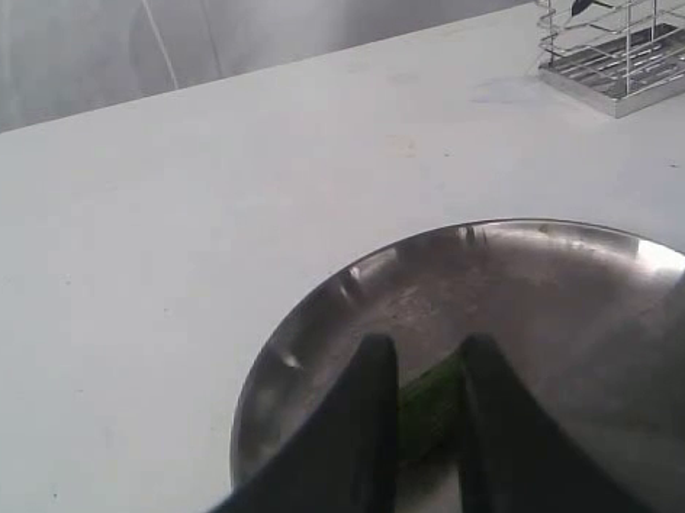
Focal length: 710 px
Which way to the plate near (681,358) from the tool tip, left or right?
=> Right
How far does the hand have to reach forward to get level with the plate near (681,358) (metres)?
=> 0.184 metres
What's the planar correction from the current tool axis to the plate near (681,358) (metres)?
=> Right: 0.121 metres and down: 0.116 metres
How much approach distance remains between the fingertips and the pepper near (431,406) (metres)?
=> 0.157 metres
